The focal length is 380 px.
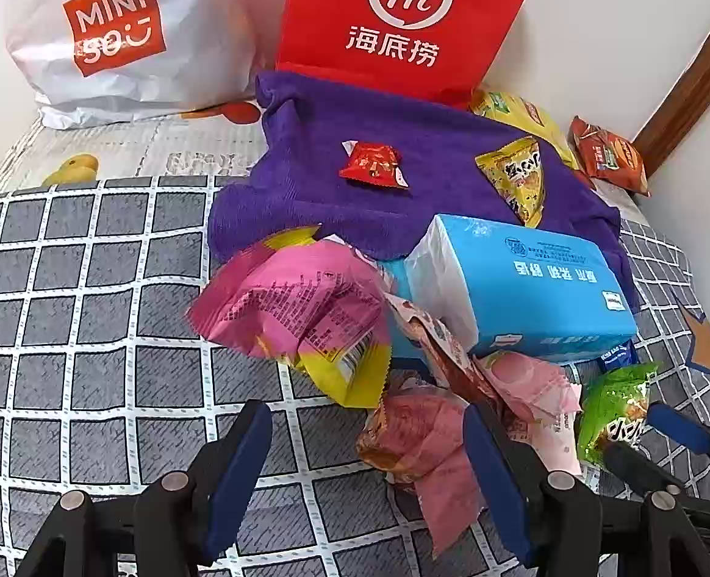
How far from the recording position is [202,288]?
0.211 meters

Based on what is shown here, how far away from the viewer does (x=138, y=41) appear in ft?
0.760

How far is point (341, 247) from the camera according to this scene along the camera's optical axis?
0.185 metres

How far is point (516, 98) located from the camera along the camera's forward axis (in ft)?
1.490

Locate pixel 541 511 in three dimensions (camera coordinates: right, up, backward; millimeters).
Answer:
(40, -47, -62)

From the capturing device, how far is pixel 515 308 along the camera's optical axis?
19.0 centimetres

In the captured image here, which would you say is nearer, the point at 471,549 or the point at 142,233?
the point at 471,549

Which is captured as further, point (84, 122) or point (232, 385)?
point (84, 122)

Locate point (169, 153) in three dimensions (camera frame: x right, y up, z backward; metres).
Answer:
(-0.159, 0.117, -0.279)

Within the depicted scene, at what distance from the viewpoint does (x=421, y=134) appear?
1.253ft

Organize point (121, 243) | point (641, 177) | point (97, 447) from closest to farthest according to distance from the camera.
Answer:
1. point (97, 447)
2. point (121, 243)
3. point (641, 177)

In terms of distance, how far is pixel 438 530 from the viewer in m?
0.127

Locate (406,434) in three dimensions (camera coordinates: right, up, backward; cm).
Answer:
(2.1, -6.0, -14.6)

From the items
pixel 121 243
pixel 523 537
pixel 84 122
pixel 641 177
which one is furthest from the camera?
pixel 641 177

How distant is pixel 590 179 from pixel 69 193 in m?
0.662

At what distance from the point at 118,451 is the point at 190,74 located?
31.3 centimetres

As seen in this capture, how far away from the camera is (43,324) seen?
0.548 feet

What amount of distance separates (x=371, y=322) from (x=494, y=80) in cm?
48.5

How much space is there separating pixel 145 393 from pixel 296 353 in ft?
0.275

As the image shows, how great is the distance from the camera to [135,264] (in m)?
0.207

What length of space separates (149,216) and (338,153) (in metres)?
0.174

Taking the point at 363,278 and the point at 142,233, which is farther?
the point at 142,233

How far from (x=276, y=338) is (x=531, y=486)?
12.9 cm
